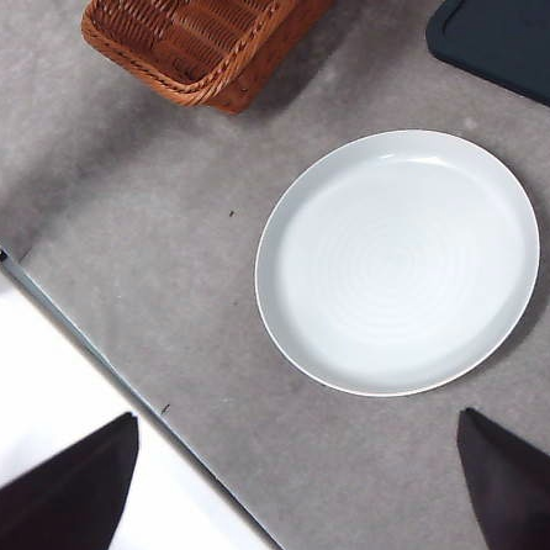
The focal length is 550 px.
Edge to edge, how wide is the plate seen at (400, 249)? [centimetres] About 18.4 cm.
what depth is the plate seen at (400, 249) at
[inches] About 14.8 in.
